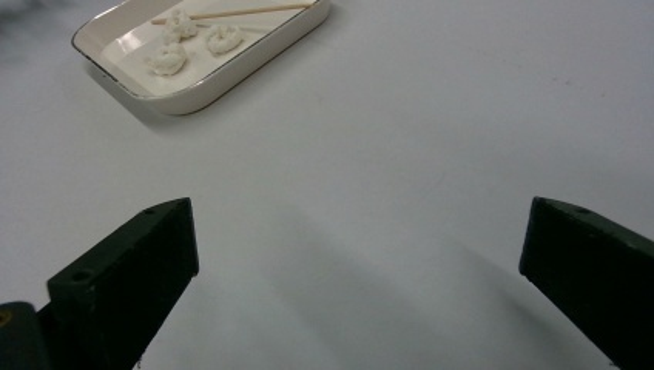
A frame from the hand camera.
Input: The tray seen at (255,65): less than 300mm from camera? (Y/N)
Output: Y
Input: Which of the spot at (241,90) and the spot at (482,150) is the camera farther from?
Output: the spot at (241,90)
Input: Tell me how far into the scene the spot at (370,79) sits, measured from the camera. Report lengths in millimeters.
Output: 180mm
Input: If I'm looking through this camera, how far away is the spot at (526,105)? Report lengths in millimeters.
Output: 150mm
